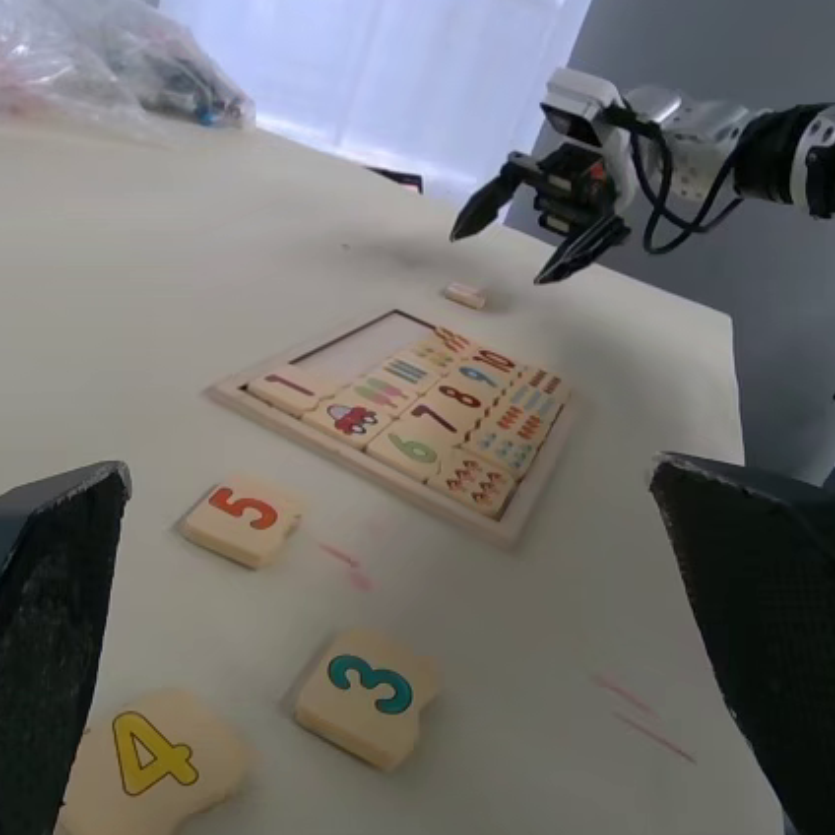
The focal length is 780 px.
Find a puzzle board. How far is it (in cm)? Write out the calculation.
Pixel: (440, 414)
Edges: (303, 346), (551, 470)
Span in pixels = sqrt((551 - 303)^2 + (470 - 346)^2) = 277 px
Physical span ≈ 12.5 cm
Depth = focal length * physical span / span in pixels = 780 * 12.5 / 277 = 35.2 cm
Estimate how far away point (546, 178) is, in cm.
52.7
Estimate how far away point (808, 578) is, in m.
0.071
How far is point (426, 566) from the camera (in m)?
0.242
